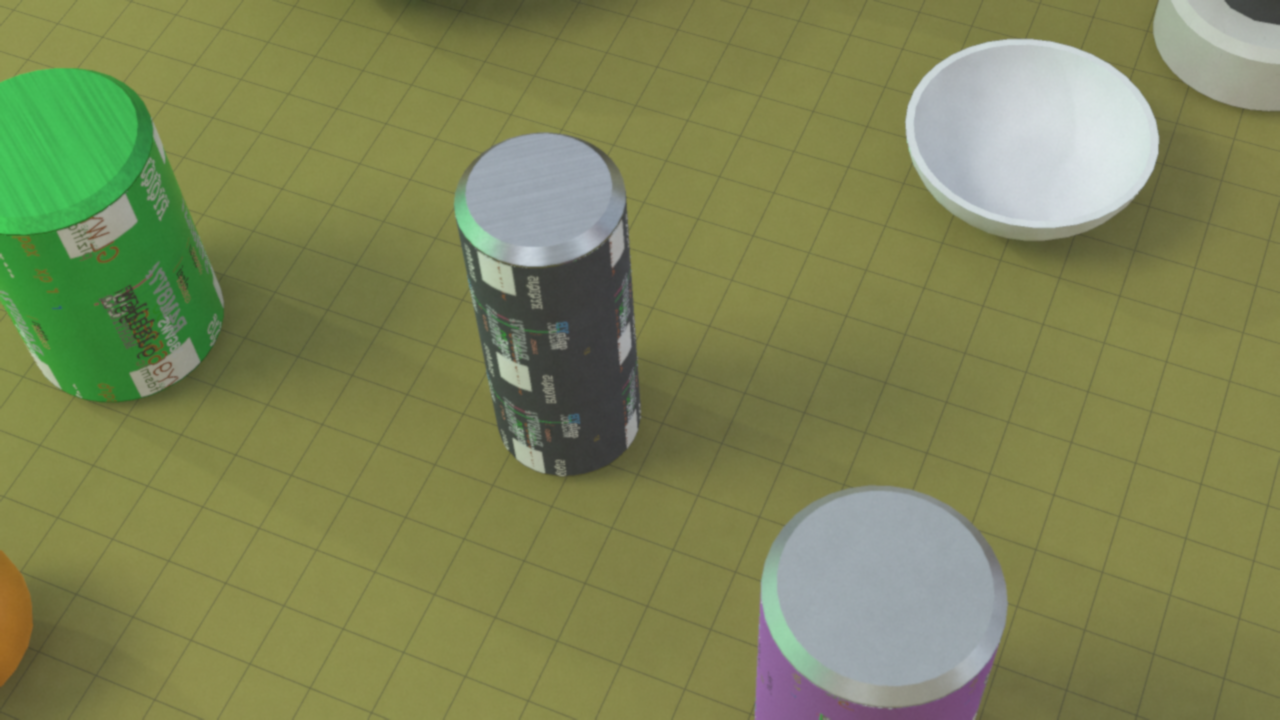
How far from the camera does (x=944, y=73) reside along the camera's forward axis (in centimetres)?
69.0

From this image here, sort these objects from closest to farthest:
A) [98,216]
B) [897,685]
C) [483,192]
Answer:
1. [897,685]
2. [483,192]
3. [98,216]

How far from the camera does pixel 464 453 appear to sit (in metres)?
0.632

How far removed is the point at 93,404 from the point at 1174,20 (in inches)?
17.95

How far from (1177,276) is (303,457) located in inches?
13.38

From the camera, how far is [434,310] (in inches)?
26.35

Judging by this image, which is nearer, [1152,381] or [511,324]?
[511,324]

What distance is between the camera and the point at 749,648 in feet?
1.919

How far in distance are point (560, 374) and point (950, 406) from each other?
158 millimetres

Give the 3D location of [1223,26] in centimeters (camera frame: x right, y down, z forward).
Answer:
(23.4, -13.4, 69.0)

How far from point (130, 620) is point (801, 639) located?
264 mm

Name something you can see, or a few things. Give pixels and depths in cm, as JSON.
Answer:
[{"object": "bowl", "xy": [1030, 138], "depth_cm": 70.1}]

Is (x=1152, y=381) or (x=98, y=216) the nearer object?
(x=98, y=216)

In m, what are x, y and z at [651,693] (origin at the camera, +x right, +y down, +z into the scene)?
(0.004, 0.112, 0.577)

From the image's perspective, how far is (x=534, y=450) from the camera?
60.9 cm

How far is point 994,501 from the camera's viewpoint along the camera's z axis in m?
0.613

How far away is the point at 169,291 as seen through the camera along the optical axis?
617 millimetres

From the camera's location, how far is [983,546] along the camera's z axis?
0.468m
